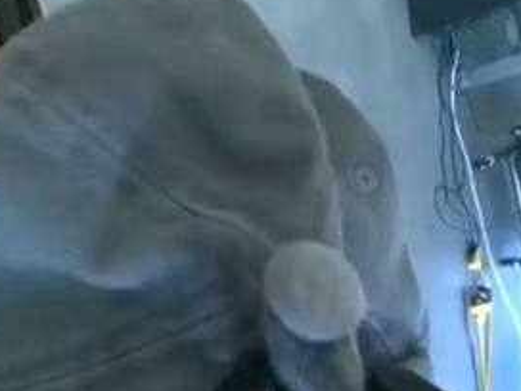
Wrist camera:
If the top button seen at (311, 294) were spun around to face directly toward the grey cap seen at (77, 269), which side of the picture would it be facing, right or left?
left
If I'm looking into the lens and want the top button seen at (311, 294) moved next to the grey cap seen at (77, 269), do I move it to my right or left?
right
